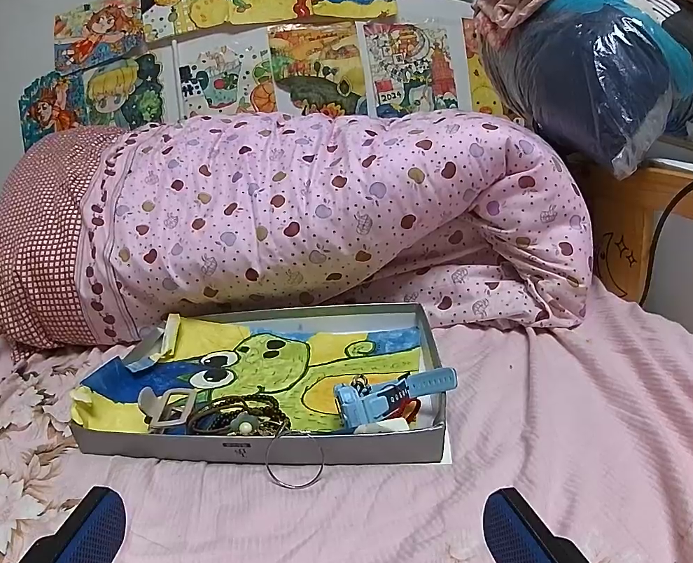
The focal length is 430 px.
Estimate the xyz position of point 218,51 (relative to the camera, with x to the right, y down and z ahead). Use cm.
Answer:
(-34.4, -69.2, 109.6)

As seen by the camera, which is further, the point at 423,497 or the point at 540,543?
the point at 423,497

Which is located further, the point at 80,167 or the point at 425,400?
the point at 80,167

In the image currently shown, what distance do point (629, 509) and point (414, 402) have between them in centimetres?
20.1

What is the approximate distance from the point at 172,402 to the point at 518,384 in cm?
33.4

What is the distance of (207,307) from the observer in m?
0.550

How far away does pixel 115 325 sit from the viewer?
0.536m

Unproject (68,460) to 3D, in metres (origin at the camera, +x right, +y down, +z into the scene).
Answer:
(-0.267, 0.162, 0.324)

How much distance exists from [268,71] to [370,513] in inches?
46.94

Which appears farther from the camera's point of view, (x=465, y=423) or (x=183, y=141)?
(x=183, y=141)

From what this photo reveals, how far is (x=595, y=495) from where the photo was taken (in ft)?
0.755

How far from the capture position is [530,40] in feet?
1.766

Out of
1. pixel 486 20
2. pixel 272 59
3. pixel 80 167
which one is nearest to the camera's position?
pixel 80 167

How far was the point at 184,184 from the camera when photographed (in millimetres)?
565

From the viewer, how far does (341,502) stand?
272 millimetres

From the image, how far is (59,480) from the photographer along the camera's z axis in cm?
29.4

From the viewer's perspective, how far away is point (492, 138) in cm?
47.5

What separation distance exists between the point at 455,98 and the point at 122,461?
128.7 cm

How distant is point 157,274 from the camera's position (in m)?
0.508

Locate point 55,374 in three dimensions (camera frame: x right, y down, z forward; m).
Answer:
(-0.415, 0.115, 0.504)

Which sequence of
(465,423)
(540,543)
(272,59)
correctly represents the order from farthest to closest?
1. (272,59)
2. (465,423)
3. (540,543)

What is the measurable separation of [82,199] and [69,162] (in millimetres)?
117

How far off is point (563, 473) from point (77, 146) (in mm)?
835
